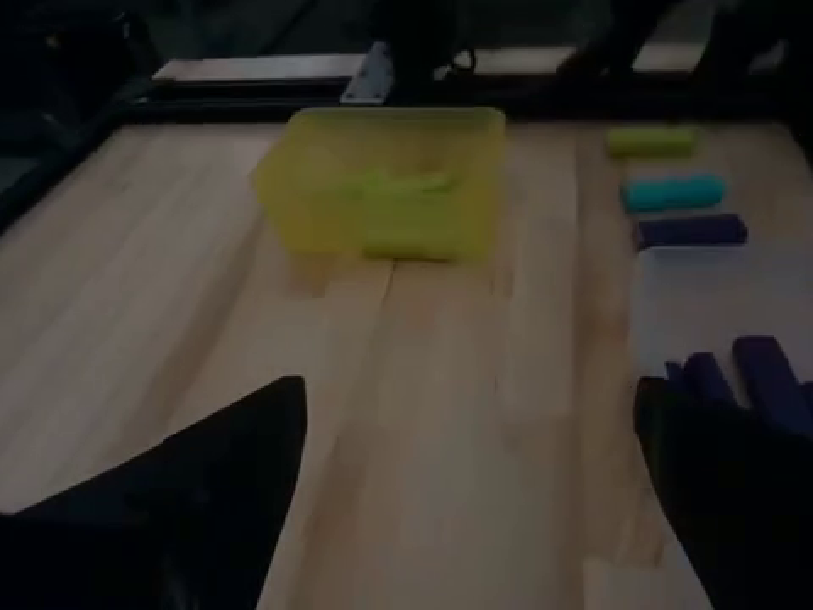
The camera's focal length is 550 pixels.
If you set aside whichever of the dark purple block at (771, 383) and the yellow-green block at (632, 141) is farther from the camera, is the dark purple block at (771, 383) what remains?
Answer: Yes
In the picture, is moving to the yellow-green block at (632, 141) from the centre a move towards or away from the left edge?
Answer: Away from
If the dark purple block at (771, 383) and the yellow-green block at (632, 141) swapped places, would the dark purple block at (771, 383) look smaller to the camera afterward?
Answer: Yes
